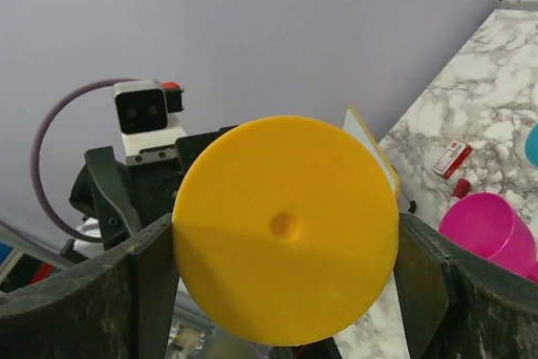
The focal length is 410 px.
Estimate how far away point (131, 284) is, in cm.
10.0
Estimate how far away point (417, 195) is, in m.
0.75
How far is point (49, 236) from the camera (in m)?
0.86
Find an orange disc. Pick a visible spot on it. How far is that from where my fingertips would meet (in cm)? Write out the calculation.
Where the fingertips would meet: pixel (289, 218), depth: about 14.9 cm
Orange disc: pixel (286, 228), depth: about 13.1 cm
Forward = object depth - fingertip depth = 13.1 - 14.9 = -1.8 cm
Right of the fingertips: about 0.0 cm
Down from the fingertips: about 0.1 cm
Straight-line distance = sqrt(forward^2 + right^2 + down^2) = sqrt((-1.8)^2 + 0.0^2 + 0.1^2) = 1.8 cm
